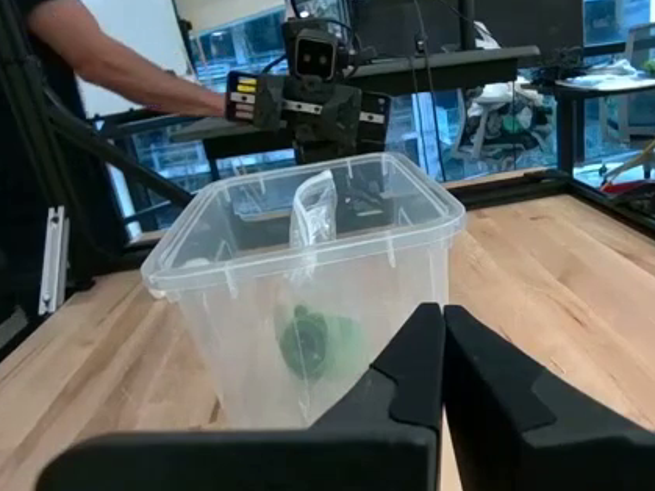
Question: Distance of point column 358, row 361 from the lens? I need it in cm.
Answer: approx. 31.1 centimeters

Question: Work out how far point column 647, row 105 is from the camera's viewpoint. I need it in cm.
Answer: approx. 290.1 centimeters

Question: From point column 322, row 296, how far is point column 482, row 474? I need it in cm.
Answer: approx. 22.1 centimeters

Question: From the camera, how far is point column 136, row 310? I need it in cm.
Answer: approx. 63.1 centimeters

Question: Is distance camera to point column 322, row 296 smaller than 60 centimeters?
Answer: yes

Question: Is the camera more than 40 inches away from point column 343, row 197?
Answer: no

